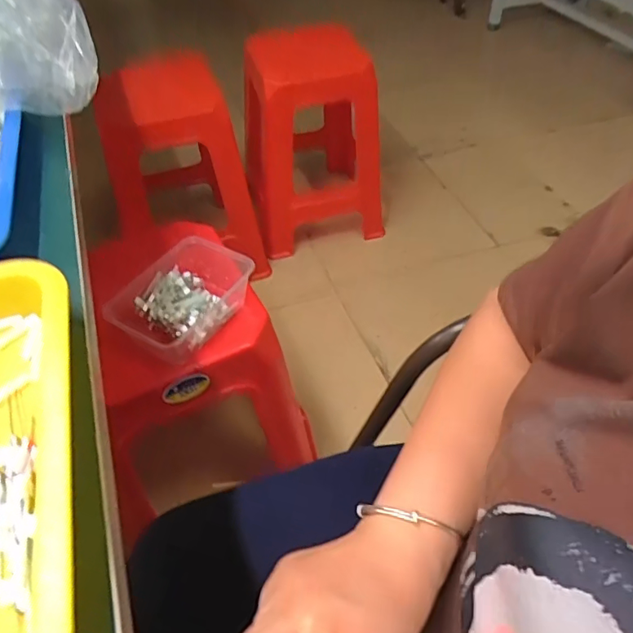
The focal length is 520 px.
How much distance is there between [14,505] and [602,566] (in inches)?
10.22

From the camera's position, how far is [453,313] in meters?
1.64

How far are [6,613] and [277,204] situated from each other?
1.21 meters

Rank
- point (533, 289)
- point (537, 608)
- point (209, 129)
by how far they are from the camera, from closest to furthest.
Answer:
point (537, 608) < point (533, 289) < point (209, 129)

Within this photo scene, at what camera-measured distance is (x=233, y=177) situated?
4.009ft

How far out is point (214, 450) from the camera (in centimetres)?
99.5

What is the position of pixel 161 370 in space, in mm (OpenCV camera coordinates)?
(-193, 68, 641)

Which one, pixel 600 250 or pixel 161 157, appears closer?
pixel 600 250

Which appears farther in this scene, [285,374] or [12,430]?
[285,374]

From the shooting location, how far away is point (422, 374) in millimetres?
537

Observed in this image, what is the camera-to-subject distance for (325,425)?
1079 millimetres

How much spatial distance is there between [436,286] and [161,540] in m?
1.16

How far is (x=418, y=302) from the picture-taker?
1580 mm

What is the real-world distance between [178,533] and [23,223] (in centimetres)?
34.0

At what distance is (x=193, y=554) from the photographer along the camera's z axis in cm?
54.0

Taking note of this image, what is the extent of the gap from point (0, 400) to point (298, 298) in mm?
1134

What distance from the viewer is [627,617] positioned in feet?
0.61

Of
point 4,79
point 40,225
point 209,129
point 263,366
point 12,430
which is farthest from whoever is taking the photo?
point 209,129

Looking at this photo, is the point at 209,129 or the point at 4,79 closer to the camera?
the point at 4,79

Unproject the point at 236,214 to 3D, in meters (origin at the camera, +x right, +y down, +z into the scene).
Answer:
(-0.206, -0.262, 1.330)

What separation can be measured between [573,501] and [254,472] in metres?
0.89

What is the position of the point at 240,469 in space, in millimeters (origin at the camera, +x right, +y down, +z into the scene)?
(-153, 306, 1027)

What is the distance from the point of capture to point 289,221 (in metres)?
1.40
